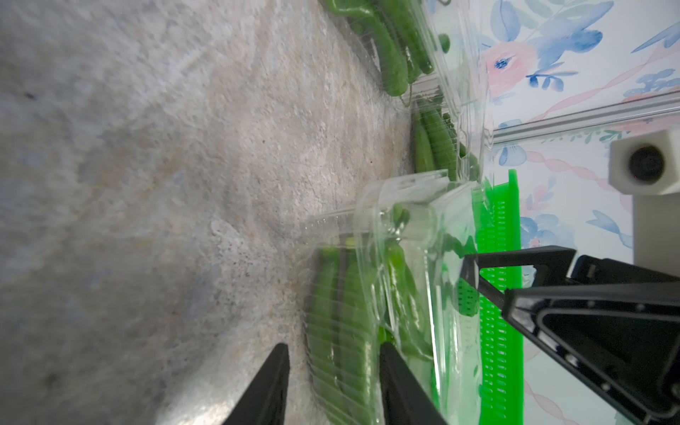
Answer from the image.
i need the depth for the pepper seen at column 322, row 331
I need it in meters. Just the number.

0.128

Is the green perforated basket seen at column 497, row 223 left or right of the robot hand?

right

How far in front of the tool tip does the green perforated basket sit along the gripper's pointing direction, ignoring sideways offset in meters? Just the number.

0.224

how much to nudge the hand left or right for the pepper seen at column 322, row 331
I need it in meters.

left: 0.007

